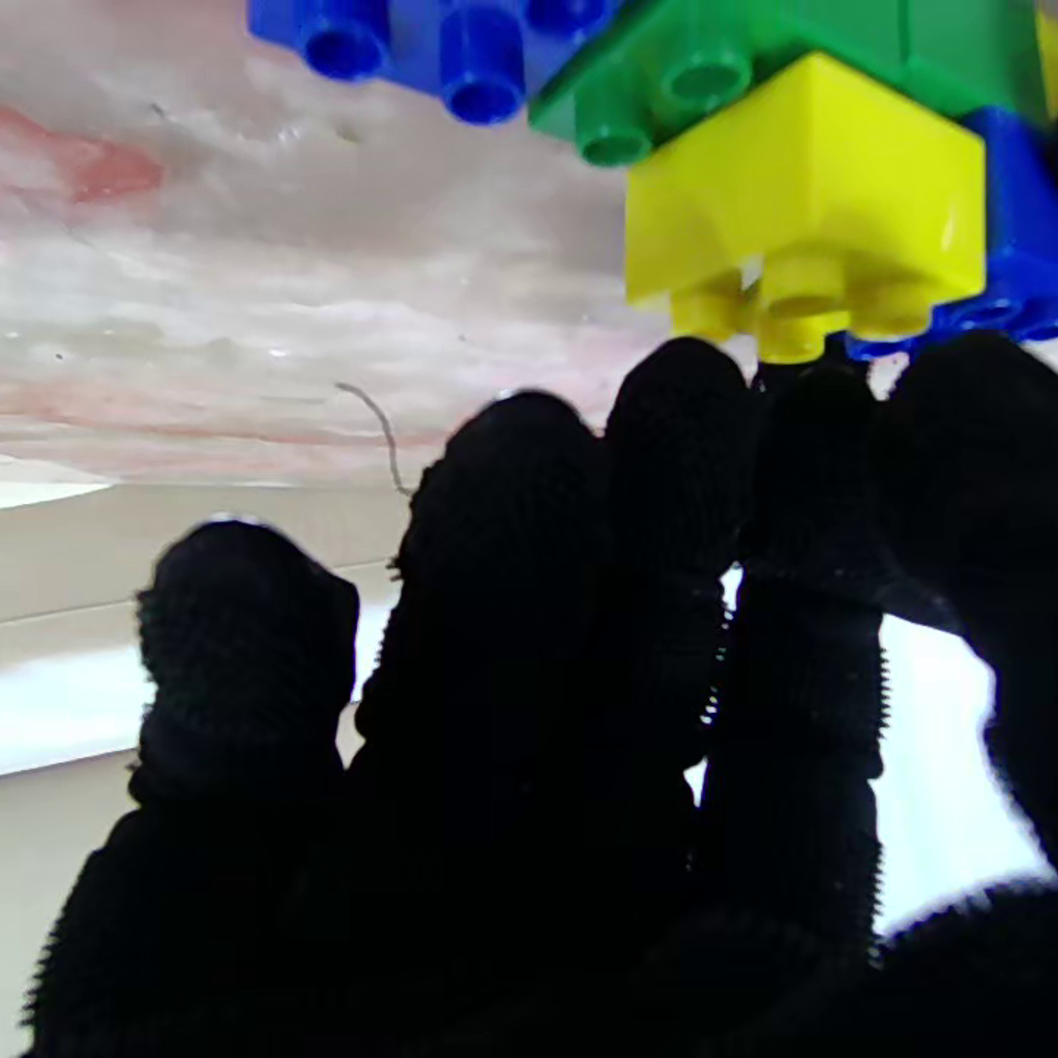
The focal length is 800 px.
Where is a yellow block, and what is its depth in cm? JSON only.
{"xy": [803, 207], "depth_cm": 8.3}
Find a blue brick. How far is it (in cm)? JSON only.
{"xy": [476, 53], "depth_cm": 8.2}
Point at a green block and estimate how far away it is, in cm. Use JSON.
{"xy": [685, 53], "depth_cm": 8.1}
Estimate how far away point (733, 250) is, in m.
0.091
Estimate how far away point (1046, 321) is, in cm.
11.1
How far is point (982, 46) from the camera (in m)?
0.096
